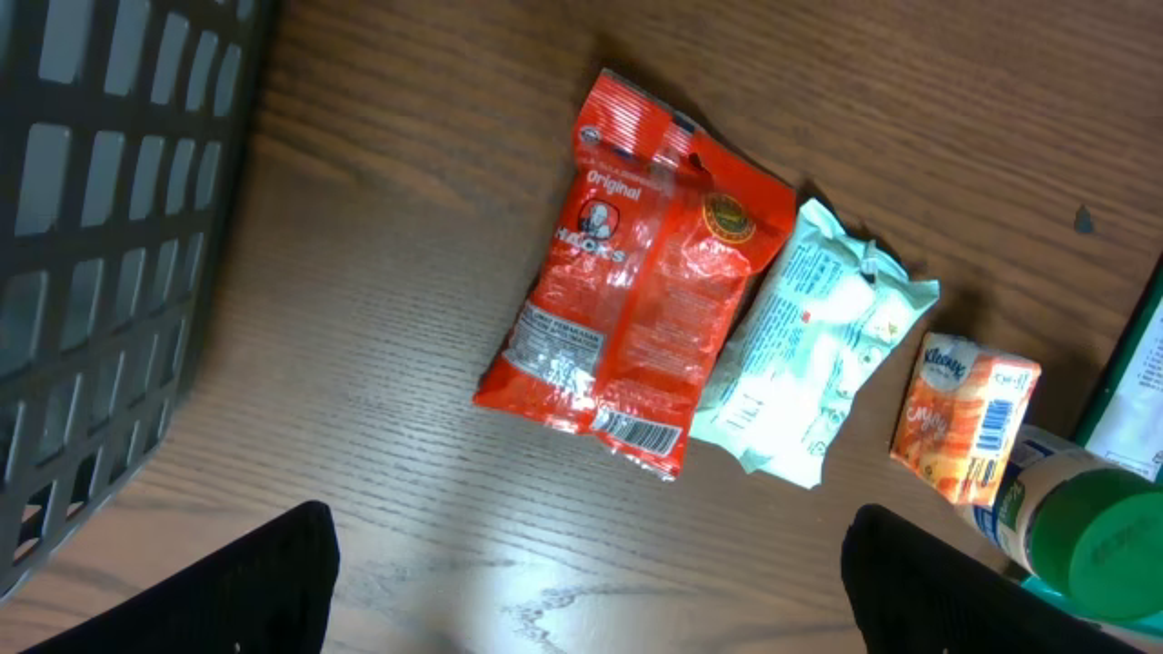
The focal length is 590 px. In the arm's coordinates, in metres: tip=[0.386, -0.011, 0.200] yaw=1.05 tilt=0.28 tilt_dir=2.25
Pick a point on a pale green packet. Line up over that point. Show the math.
Pale green packet: pixel (838, 309)
Spot straight below the gripper: (542, 326)
Offset right in the image ≈ 0.142 m
Offset up in the image ≈ 0.006 m
Image right, in the arm's axes = (cos(yaw), sin(yaw)) = (cos(1.05), sin(1.05)) = (0.498, 0.867)
Image up, in the arm's axes = (-sin(yaw), cos(yaw)) = (-0.867, 0.498)
Move = offset right × image right + offset up × image up = 0.142 × (0.498, 0.867) + 0.006 × (-0.867, 0.498) = (0.066, 0.126) m
Target = tip + move = (0.386, -0.011) + (0.066, 0.126) = (0.452, 0.115) m
Length of the move = √(0.066² + 0.126²) = 0.142 m
Lined up before moving (within 0.02 m)? 0.142 ≥ 0.02, so no
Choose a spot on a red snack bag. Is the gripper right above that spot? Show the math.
Red snack bag: pixel (676, 220)
Spot straight below the gripper: (542, 326)
Offset right in the image ≈ 0.059 m
Offset up in the image ≈ 0.049 m
Image right, in the arm's axes = (cos(yaw), sin(yaw)) = (cos(1.05), sin(1.05)) = (0.498, 0.867)
Image up, in the arm's axes = (-sin(yaw), cos(yaw)) = (-0.867, 0.498)
Move = offset right × image right + offset up × image up = 0.059 × (0.498, 0.867) + 0.049 × (-0.867, 0.498) = (-0.013, 0.076) m
Target = tip + move = (0.386, -0.011) + (-0.013, 0.076) = (0.373, 0.065) m
Length of the move = √((-0.013)² + 0.076²) = 0.077 m
Lined up (within 0.02 m)? 0.077 ≥ 0.02, so no
